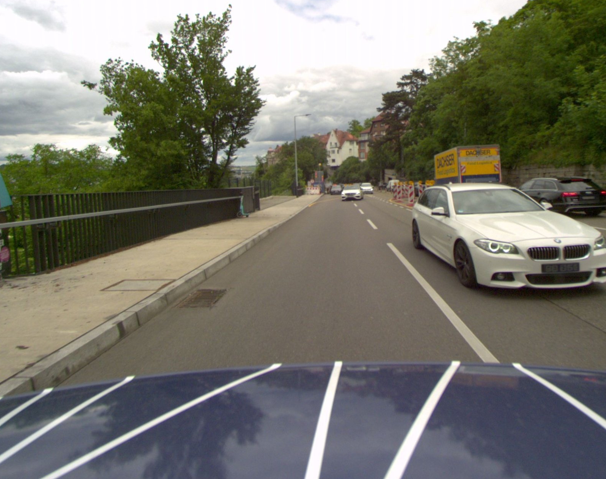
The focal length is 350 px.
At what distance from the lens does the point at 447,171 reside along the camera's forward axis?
861 inches

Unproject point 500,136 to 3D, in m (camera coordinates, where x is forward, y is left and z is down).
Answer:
(24.61, -15.33, -7.92)

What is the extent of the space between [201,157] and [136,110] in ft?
10.6

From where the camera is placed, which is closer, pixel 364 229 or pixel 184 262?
pixel 184 262

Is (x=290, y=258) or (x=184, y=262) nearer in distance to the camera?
(x=184, y=262)

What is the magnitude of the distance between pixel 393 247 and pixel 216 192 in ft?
27.6

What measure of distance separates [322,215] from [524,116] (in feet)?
49.2

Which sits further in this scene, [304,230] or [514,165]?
[514,165]

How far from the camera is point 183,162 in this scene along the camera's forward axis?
46.6ft

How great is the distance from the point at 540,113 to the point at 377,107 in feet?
160

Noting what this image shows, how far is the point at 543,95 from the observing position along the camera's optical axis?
18.3 m

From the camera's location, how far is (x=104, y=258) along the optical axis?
798 centimetres

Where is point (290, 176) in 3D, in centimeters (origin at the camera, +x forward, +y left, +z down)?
(5594, 169, -1024)

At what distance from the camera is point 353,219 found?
1567 centimetres

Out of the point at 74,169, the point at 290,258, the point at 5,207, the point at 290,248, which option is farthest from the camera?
the point at 74,169

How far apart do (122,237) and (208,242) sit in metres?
2.07

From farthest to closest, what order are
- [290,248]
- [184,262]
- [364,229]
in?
1. [364,229]
2. [290,248]
3. [184,262]

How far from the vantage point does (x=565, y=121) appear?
56.4 feet

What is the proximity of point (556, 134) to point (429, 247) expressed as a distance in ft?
56.0

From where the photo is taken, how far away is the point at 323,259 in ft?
26.2

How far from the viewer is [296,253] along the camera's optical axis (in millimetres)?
8805

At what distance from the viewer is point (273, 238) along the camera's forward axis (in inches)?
451

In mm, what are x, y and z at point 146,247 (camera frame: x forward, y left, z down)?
(9390, 3885, 149)
